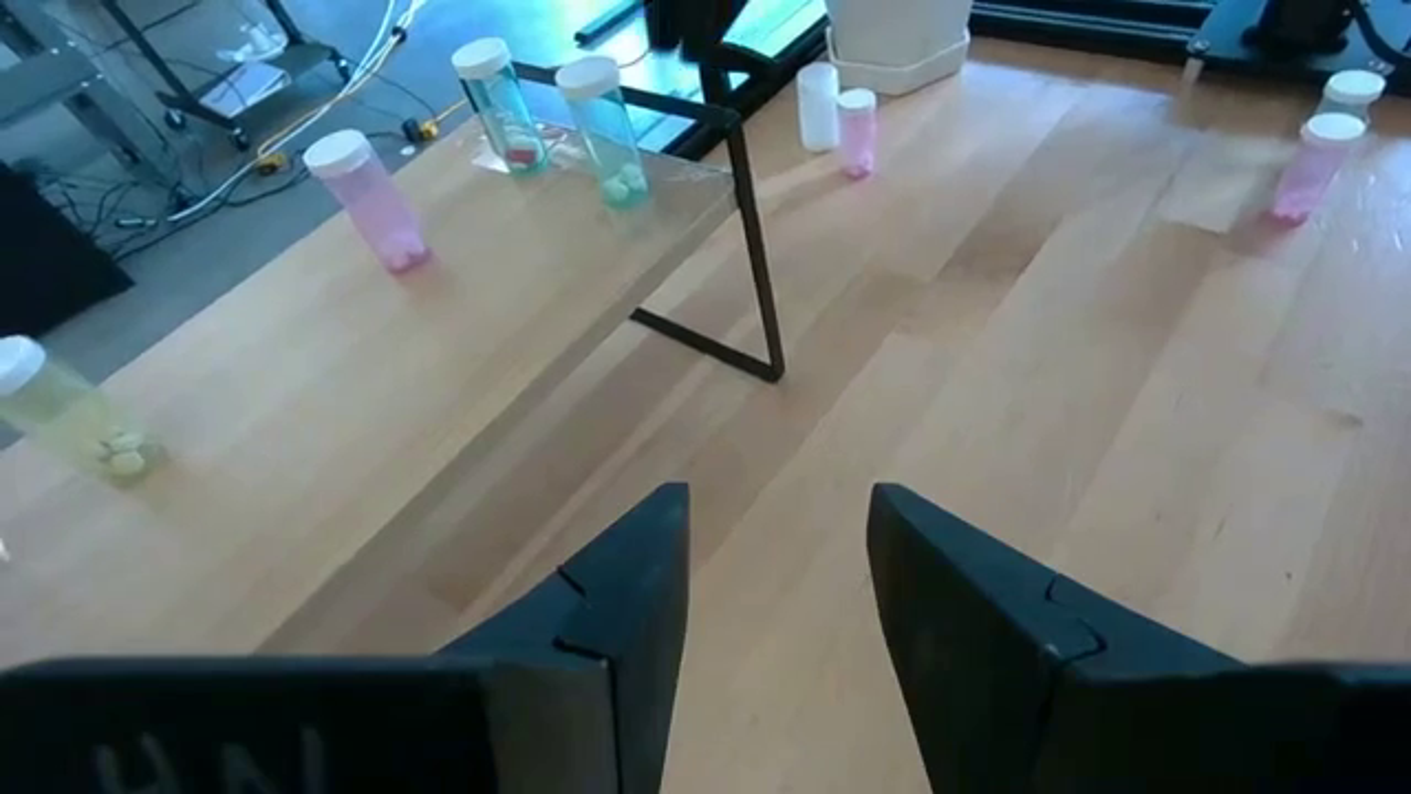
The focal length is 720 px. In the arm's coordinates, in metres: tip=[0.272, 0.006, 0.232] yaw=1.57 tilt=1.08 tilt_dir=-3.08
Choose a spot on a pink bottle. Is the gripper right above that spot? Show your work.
Pink bottle: pixel (340, 157)
Where the gripper would land: below the image
Error right in the image: about -0.175 m
Error up in the image: about 0.219 m
Image right, in the arm's axes = (cos(yaw), sin(yaw)) = (cos(1.57), sin(1.57)) = (0.001, 1.000)
Image up, in the arm's axes = (-sin(yaw), cos(yaw)) = (-1.000, 0.001)
Move = error right * image right + error up * image up = -0.175 * (0.001, 1.000) + 0.219 * (-1.000, 0.001) = (-0.219, -0.175) m
New position = tip + move = (0.272, 0.006) + (-0.219, -0.175) = (0.053, -0.169) m
Distance to move = sqrt((-0.219)^2 + (-0.175)^2) = 0.280 m
Lined up (within 0.02 m)? 0.280 >= 0.02, so no
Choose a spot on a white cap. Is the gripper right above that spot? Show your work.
White cap: pixel (585, 78)
Where the gripper would land: below the image
Error right in the image: about -0.070 m
Error up in the image: about 0.248 m
Image right, in the arm's axes = (cos(yaw), sin(yaw)) = (cos(1.57), sin(1.57)) = (0.001, 1.000)
Image up, in the arm's axes = (-sin(yaw), cos(yaw)) = (-1.000, 0.001)
Move = error right * image right + error up * image up = -0.070 * (0.001, 1.000) + 0.248 * (-1.000, 0.001) = (-0.248, -0.070) m
New position = tip + move = (0.272, 0.006) + (-0.248, -0.070) = (0.024, -0.064) m
Distance to move = sqrt((-0.248)^2 + (-0.070)^2) = 0.258 m
Lined up (within 0.02 m)? 0.258 >= 0.02, so no
